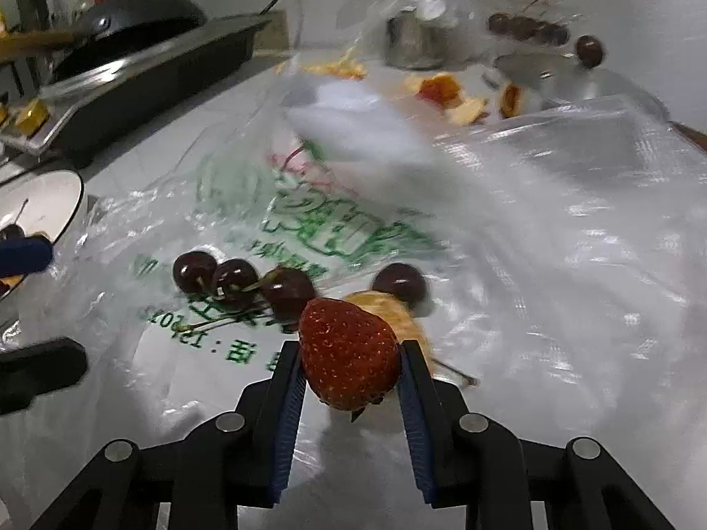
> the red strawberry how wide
0.029 meters
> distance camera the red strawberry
0.104 meters
